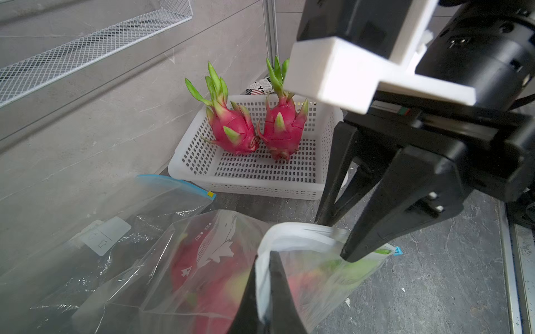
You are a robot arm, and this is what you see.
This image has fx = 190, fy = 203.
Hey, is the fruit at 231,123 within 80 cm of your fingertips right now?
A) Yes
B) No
A) Yes
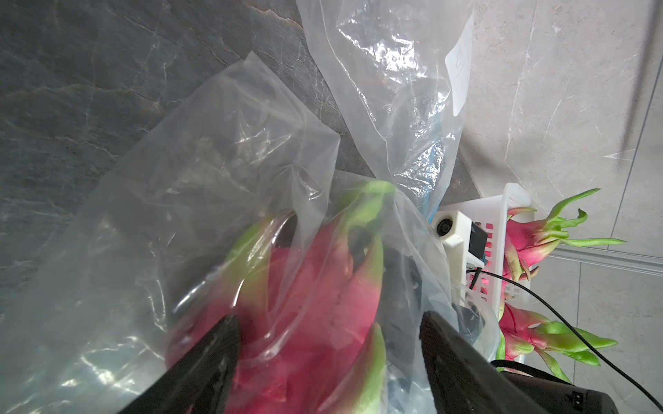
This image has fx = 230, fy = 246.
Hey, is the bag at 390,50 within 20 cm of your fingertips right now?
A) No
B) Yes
B) Yes
